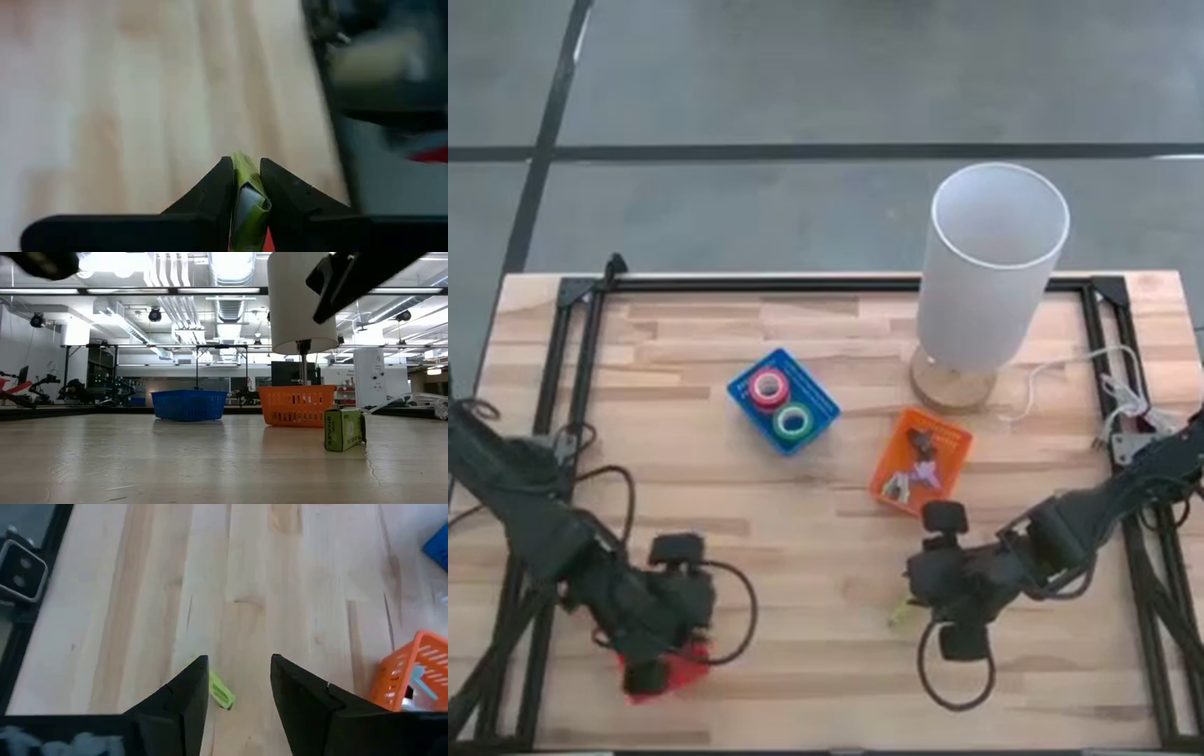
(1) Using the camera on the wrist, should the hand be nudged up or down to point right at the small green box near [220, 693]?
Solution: down
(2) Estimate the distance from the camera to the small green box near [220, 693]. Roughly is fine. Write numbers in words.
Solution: nineteen centimetres
